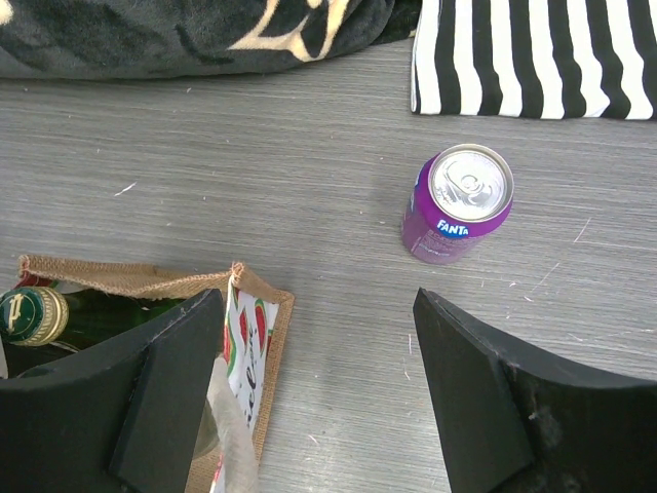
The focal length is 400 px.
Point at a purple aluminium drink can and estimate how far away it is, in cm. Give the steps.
Pixel: (462, 197)
Edges: (421, 170), (486, 234)
Apparent span = √((486 − 421)² + (234 − 170)²) = 91 px
Physical span ≈ 5.9 cm
Distance = focal length × physical span / apparent span = 400 × 5.9 / 91 = 25.9 cm
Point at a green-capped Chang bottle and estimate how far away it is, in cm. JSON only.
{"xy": [37, 315], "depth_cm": 18.3}
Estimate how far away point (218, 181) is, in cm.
39.5
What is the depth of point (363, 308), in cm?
35.7
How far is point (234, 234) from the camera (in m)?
0.38
